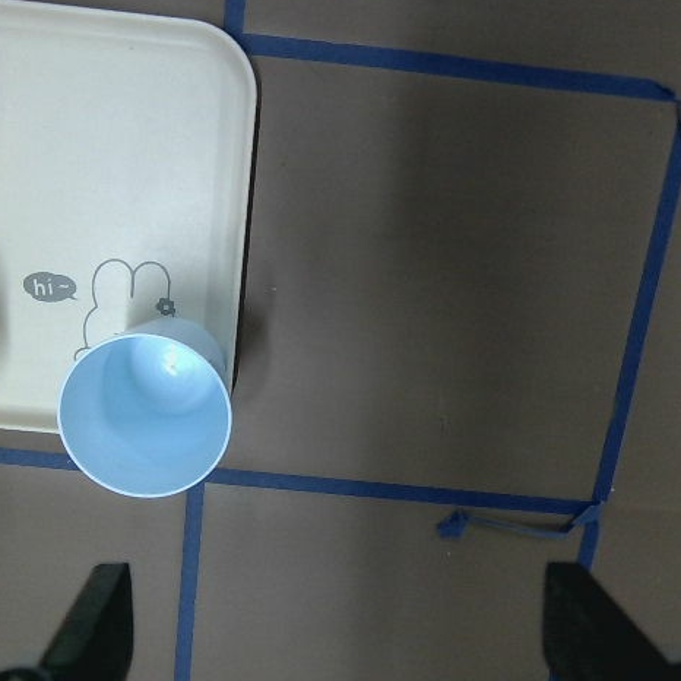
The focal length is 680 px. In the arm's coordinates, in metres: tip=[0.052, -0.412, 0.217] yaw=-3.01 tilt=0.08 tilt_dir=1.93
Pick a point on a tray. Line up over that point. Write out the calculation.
Tray: at (78, 217)
Spot straight below the gripper: (308, 358)
Offset right in the picture ≈ -0.120 m
Offset up in the picture ≈ 0.081 m
Picture right, in the arm's axes = (cos(yaw), sin(yaw)) = (cos(-3.01), sin(-3.01)) = (-0.991, -0.131)
Picture up, in the arm's axes = (-sin(yaw), cos(yaw)) = (0.131, -0.991)
Move = offset right * picture right + offset up * picture up = -0.120 * (-0.991, -0.131) + 0.081 * (0.131, -0.991) = (0.130, -0.065) m
Target = tip + move = (0.052, -0.412) + (0.130, -0.065) = (0.182, -0.477) m
Distance to move = sqrt(0.130^2 + (-0.065)^2) = 0.145 m
Lined up to begin with (within 0.02 m)? 0.145 >= 0.02, so no
